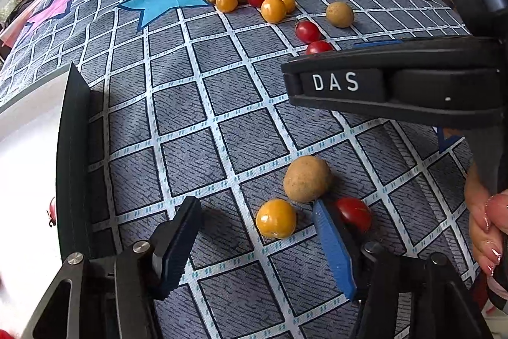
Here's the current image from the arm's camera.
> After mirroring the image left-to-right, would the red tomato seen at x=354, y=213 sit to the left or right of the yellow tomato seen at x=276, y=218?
Left.
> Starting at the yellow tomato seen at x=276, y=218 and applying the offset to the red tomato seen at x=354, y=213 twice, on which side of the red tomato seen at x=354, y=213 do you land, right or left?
Right.
